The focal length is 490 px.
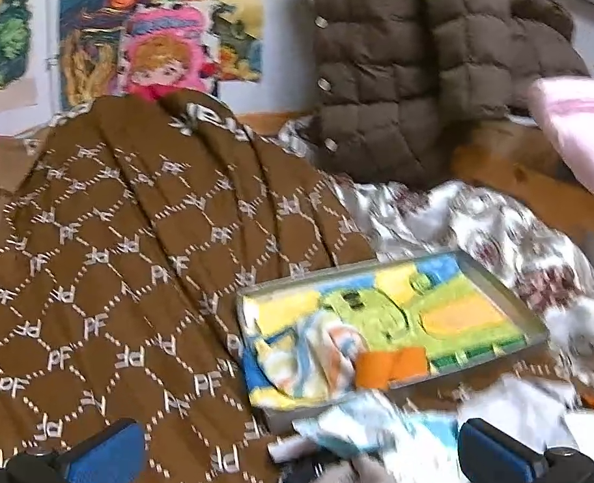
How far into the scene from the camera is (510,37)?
79.6cm

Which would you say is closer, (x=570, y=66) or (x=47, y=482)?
(x=47, y=482)

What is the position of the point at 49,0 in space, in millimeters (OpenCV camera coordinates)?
(-595, -606, 979)

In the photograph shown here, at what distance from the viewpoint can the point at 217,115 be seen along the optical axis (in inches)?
35.28

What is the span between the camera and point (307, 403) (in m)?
0.517

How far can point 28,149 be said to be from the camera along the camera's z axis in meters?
0.863

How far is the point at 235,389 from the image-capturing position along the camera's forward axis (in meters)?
0.545

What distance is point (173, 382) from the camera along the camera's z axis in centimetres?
50.9

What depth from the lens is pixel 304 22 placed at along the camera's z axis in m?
1.265

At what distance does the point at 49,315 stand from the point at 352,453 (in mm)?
397

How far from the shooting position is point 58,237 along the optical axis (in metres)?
0.639

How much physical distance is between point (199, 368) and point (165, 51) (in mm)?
898

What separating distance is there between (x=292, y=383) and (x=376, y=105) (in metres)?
0.659

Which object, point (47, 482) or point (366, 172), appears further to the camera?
point (366, 172)

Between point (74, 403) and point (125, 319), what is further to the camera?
point (125, 319)

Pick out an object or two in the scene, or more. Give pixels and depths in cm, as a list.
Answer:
- striped cloth (322, 352): 52.5 cm
- brown patterned blanket (88, 280): 58.8 cm
- shallow tray (450, 312): 65.6 cm

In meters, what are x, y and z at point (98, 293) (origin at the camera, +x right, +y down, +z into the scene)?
(-0.248, 0.060, 0.574)

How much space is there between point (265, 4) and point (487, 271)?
93.1cm
